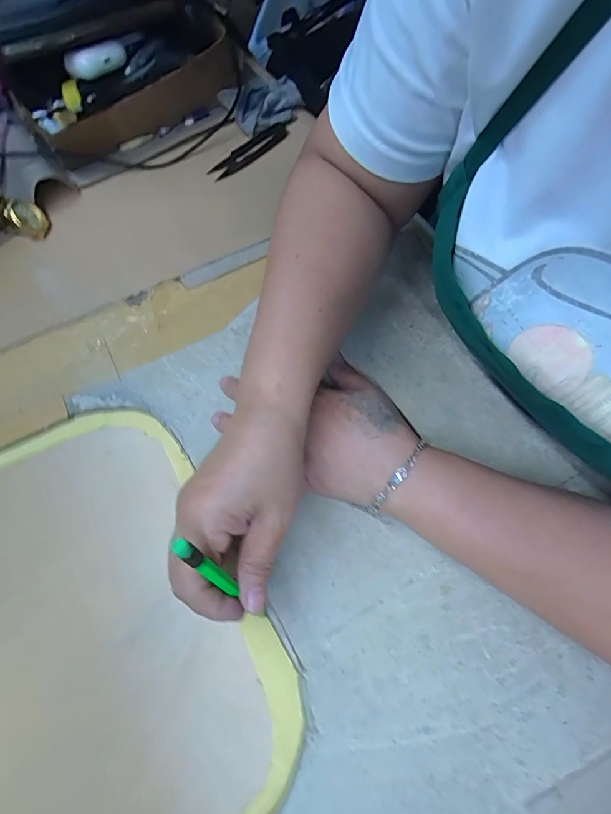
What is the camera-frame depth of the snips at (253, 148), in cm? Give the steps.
Opposite edges: (215, 180), (287, 129)
Physical span across the view ≈ 9.5 cm
Span in the image = √((287 - 215)² + (180 - 129)²) = 88 px
Focal length ≈ 400 px
Depth = focal length · physical span / span in the image = 400 · 9.5 / 88 = 43.2 cm
